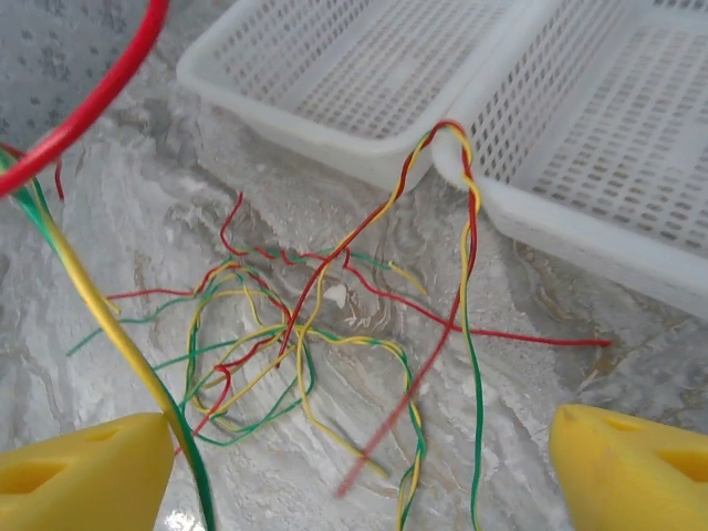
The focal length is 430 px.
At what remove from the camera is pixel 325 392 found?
320 millimetres

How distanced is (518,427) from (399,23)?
17.72 inches

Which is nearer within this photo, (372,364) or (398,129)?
(372,364)

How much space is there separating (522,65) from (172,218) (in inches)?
13.99

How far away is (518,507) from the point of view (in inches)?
10.08

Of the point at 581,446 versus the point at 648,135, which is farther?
the point at 648,135

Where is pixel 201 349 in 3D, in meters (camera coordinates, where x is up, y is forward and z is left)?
(-0.070, 0.365, 0.130)

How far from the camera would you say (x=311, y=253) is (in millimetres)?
383

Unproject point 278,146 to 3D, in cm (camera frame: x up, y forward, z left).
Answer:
(12.8, 46.2, 8.3)

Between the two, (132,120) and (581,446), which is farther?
(132,120)

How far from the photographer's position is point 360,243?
0.376 meters

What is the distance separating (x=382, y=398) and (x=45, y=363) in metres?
0.323

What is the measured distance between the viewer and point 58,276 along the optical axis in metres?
0.453

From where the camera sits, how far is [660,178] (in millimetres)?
326

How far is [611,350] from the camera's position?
11.19 inches

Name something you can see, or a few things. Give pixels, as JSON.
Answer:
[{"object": "blurred red wire", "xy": [412, 389]}, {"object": "yellow-green wire", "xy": [101, 311]}]

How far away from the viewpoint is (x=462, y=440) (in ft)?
0.922

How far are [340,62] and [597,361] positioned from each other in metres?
0.405
